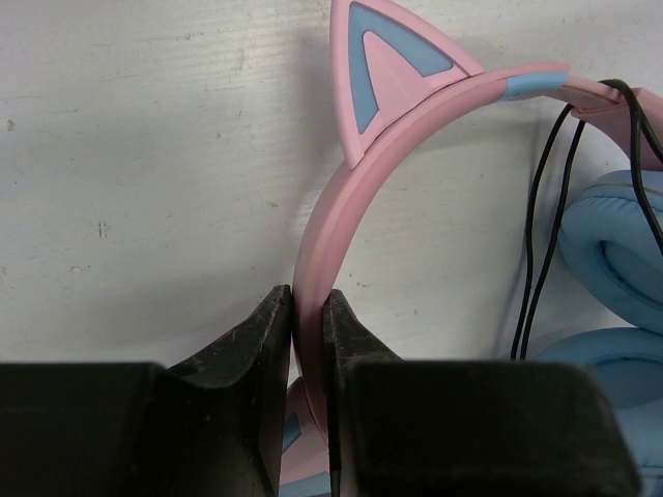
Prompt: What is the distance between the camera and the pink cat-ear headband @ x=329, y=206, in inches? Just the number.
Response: 4.9

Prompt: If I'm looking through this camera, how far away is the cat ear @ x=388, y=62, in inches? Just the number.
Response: 4.8

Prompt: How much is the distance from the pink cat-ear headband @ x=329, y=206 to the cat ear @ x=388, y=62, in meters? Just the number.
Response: 0.047

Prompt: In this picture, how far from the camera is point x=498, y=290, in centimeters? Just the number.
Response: 21.1

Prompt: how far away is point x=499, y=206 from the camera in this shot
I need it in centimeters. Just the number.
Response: 19.5

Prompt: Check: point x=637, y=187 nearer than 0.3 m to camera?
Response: Yes.

